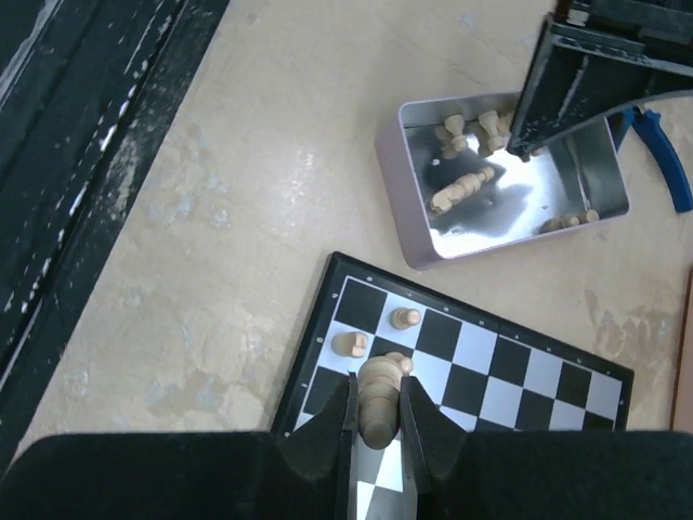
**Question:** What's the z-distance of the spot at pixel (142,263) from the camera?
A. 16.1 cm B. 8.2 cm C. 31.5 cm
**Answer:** C

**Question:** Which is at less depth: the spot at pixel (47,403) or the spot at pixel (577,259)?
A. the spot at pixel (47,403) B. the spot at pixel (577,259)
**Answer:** A

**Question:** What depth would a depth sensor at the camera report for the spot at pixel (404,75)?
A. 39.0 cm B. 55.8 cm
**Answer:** A

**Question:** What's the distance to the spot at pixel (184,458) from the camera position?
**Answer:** 3.3 cm

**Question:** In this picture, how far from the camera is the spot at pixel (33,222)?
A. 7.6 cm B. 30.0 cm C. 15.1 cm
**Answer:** B

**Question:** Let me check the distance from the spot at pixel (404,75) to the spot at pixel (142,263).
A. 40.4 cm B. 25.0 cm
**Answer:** B

